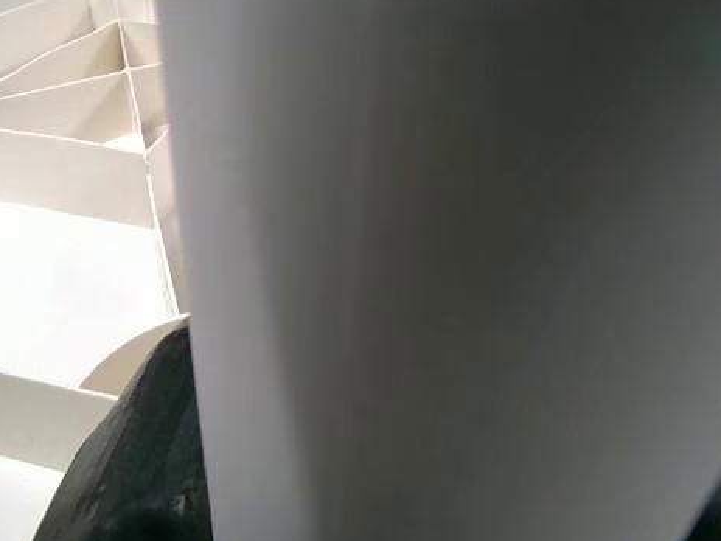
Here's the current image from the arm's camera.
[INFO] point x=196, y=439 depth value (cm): 6.2
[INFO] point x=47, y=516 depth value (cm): 6.0
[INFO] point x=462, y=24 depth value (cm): 4.5
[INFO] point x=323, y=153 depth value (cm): 5.1
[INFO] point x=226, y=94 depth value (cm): 5.1
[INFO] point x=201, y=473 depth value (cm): 6.0
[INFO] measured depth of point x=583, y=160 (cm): 4.8
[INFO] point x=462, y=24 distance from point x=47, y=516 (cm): 5.8
